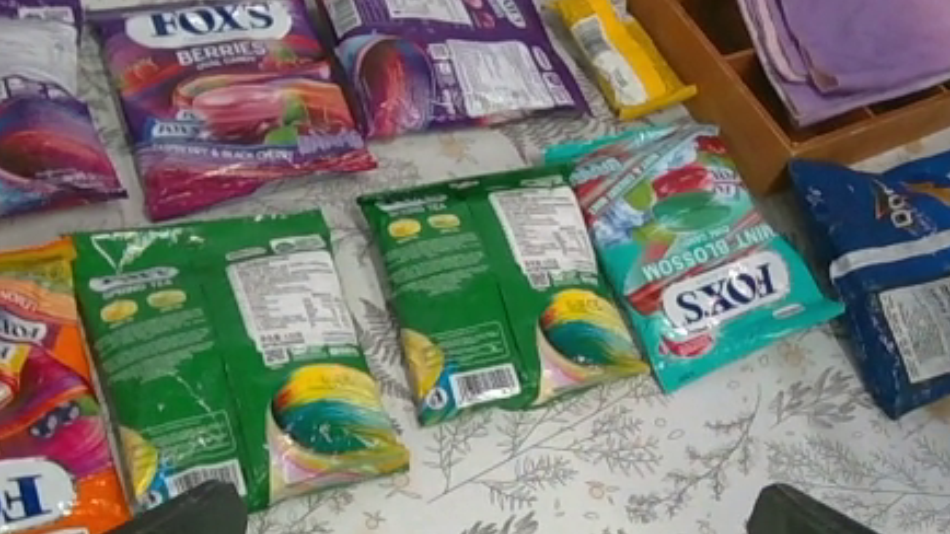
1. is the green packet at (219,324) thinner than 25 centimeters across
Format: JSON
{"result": true}
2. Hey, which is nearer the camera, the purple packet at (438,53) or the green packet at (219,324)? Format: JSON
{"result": "green packet"}
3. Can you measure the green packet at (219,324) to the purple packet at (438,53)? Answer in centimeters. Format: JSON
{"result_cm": 24.7}
